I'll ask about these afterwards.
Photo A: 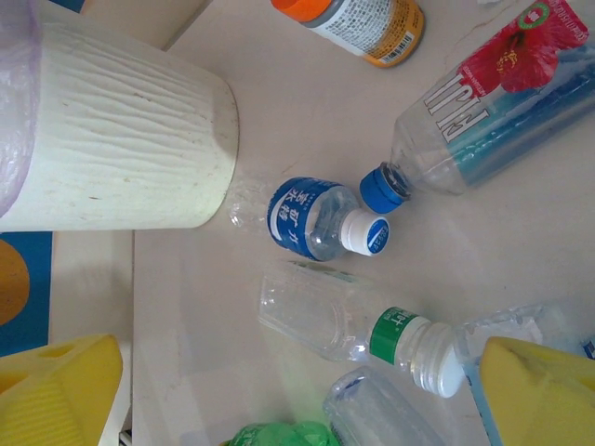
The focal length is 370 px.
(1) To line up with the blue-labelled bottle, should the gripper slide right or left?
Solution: Right.
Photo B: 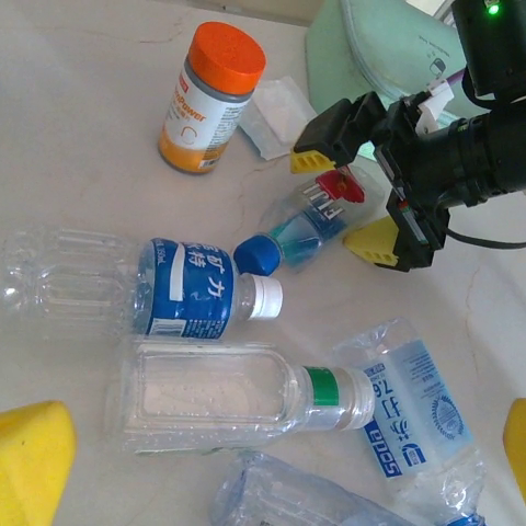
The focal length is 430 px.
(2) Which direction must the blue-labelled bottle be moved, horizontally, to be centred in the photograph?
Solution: Right.
